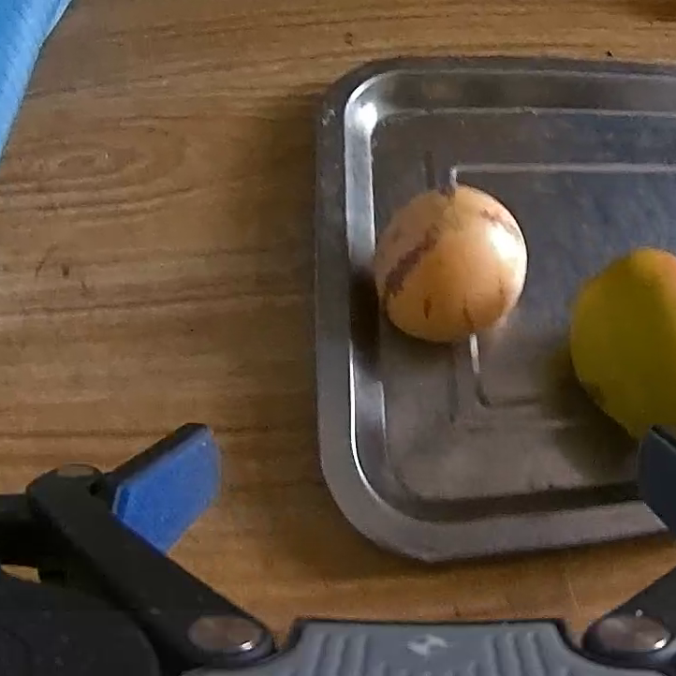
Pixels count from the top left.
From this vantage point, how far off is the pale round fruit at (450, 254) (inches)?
Approximately 8.3 inches.

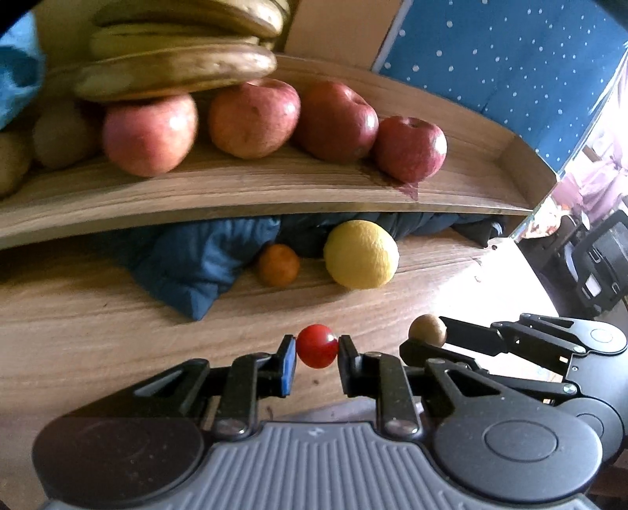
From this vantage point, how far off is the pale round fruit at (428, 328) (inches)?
Approximately 6.9 inches.

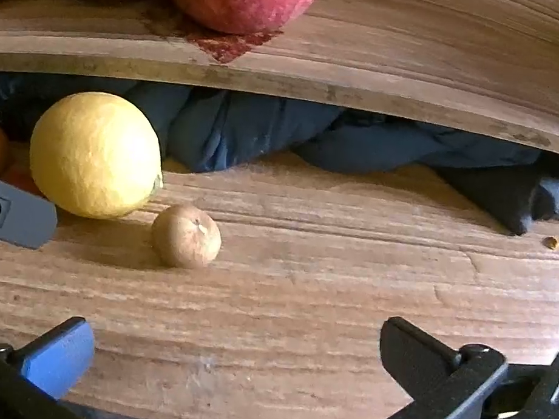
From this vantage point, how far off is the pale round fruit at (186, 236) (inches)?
Approximately 7.2 inches.

